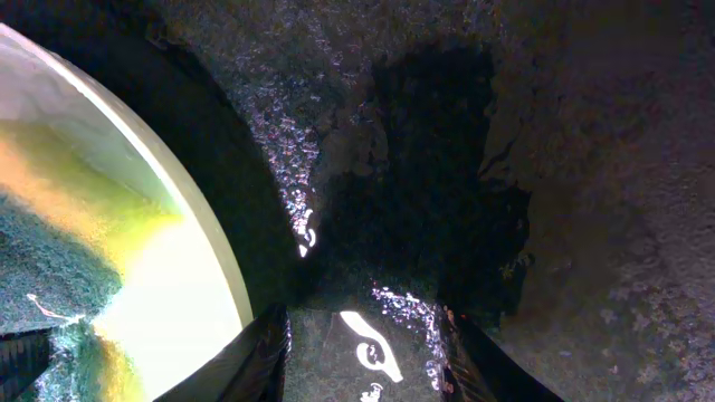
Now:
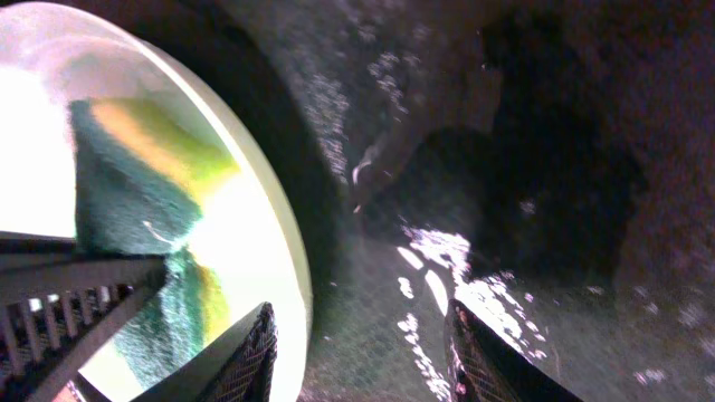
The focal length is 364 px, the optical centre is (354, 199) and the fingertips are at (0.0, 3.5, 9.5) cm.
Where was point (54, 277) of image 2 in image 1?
out of view
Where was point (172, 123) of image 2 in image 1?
[80, 157]
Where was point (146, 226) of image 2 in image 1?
[31, 300]
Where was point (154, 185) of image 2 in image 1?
[52, 249]
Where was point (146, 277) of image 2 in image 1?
[18, 360]
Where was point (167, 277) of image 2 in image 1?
[51, 358]
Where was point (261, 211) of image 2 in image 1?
[203, 272]
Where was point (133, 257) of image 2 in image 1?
[2, 338]
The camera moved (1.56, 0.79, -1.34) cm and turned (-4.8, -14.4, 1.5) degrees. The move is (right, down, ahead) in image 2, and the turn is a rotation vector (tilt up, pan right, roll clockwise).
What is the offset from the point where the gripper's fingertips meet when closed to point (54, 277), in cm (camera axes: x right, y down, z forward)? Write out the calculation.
Same point in image 1: out of view, so can't triangulate
Depth by eye ~ 10.1 cm
Right of the camera = (x - centre x) * depth / focal length = (54 - 354) * 10.1 / 364 = -8.3 cm
Down from the camera = (y - centre y) * depth / focal length = (277 - 199) * 10.1 / 364 = 2.2 cm
Offset = (right, down, depth) - fingertips = (-8.3, 2.2, 10.1) - (0.0, 3.5, 9.5) = (-8.3, -1.3, 0.6) cm
Between the fingers? no
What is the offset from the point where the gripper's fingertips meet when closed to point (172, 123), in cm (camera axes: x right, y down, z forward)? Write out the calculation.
Same point in image 1: (80, 157)
Lens distortion: small
With the camera's turn undone = (80, 157) rotated by (4.8, 14.4, -1.5) degrees = (199, 139)
Shift in x = 199 - 172 = 27 px
Pixels from centre = 199 - 354 = -155 px
Depth = (focal length * move right - pixels from centre * move ahead) / shift = (364 * 1.56 - (-155) * (-1.34)) / 27 = (567.84 - 207.7) / 27 = 360.14 / 27 = 13.3 cm
Right of the camera = (x - centre x) * depth / focal length = (172 - 354) * 13.3 / 364 = -6.6 cm
Down from the camera = (y - centre y) * depth / focal length = (123 - 199) * 13.3 / 364 = -2.8 cm
Offset = (right, down, depth) - fingertips = (-6.6, -2.8, 13.3) - (0.0, 3.5, 9.5) = (-6.6, -6.3, 3.8) cm
Between the fingers? no
